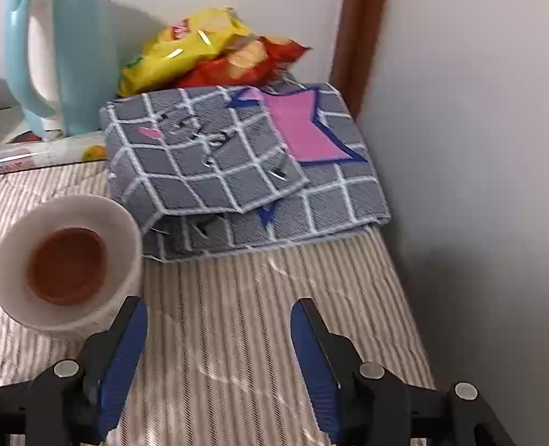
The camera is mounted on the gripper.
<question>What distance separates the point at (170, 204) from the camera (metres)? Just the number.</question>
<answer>0.25</answer>
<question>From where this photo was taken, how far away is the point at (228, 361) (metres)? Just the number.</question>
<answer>0.24</answer>
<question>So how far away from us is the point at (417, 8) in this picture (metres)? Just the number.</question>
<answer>0.36</answer>
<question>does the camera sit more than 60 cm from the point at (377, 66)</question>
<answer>No</answer>
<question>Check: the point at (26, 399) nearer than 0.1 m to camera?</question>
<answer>Yes</answer>
